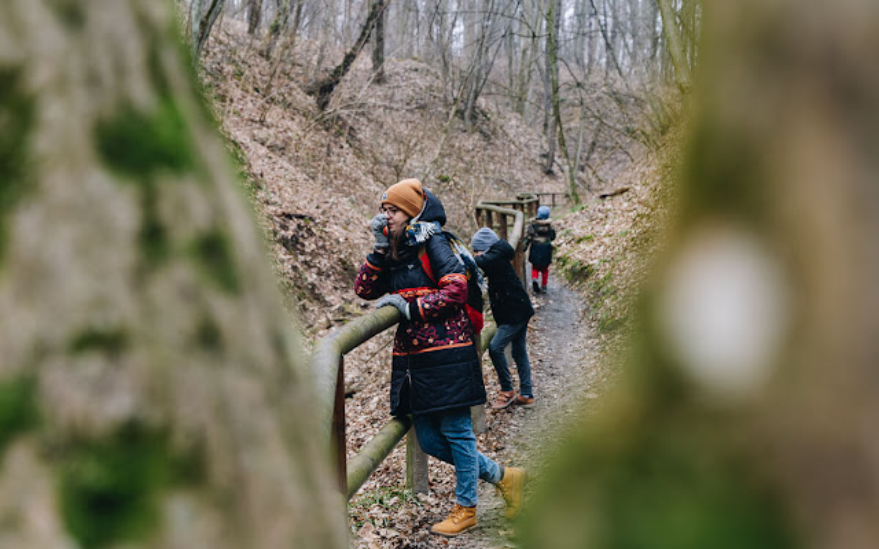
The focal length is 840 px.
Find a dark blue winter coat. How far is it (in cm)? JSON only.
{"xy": [429, 328], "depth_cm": 379.9}
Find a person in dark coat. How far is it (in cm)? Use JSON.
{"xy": [431, 346], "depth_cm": 380.5}
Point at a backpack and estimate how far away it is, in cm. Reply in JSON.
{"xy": [471, 279], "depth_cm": 414.3}
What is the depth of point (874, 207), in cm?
124.8
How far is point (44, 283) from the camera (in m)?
1.35
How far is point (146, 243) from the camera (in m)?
1.38
